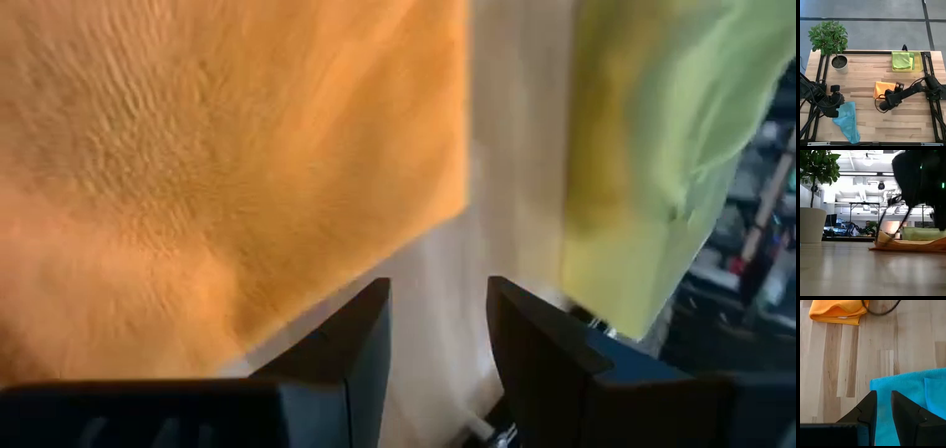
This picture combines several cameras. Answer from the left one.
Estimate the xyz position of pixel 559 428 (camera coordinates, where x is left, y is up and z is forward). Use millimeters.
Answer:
(-26, -34, 67)

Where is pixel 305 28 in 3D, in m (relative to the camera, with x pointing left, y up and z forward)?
(0.026, 0.053, 0.108)

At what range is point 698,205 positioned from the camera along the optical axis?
0.308 m

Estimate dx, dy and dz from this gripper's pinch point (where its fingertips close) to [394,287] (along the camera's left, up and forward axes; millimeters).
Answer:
(14, -10, 76)

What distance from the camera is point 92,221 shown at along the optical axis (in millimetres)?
93

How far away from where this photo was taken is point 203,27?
94 mm

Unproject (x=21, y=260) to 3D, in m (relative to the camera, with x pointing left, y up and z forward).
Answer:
(0.083, -0.008, 0.087)

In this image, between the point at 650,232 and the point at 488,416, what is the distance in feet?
0.603

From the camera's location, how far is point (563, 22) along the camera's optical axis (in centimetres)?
20.8

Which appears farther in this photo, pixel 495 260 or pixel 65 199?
pixel 495 260

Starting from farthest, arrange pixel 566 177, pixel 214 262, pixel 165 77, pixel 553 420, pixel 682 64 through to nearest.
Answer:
pixel 566 177, pixel 682 64, pixel 214 262, pixel 165 77, pixel 553 420

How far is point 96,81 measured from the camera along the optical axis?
0.281 ft

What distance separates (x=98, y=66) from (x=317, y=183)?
5.9 centimetres

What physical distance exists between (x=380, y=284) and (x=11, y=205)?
0.080 m

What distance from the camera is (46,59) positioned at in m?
0.080

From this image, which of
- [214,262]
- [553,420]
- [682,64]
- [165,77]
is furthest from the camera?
[682,64]

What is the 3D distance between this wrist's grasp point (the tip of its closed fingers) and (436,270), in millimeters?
95

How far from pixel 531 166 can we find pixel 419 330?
0.114m

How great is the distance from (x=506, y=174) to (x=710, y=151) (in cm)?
16.9

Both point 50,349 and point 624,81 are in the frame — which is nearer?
point 50,349

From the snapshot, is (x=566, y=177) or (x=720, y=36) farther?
(x=566, y=177)

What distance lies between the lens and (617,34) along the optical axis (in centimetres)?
20.5

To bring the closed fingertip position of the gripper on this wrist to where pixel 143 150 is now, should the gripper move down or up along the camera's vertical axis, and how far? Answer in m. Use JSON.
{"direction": "up", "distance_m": 0.036}

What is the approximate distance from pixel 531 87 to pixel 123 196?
0.186m

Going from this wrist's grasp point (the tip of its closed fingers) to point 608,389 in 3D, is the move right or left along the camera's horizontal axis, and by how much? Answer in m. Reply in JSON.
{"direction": "right", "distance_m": 0.017}

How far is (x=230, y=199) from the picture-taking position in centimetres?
11.1

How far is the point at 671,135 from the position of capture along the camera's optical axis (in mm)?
231
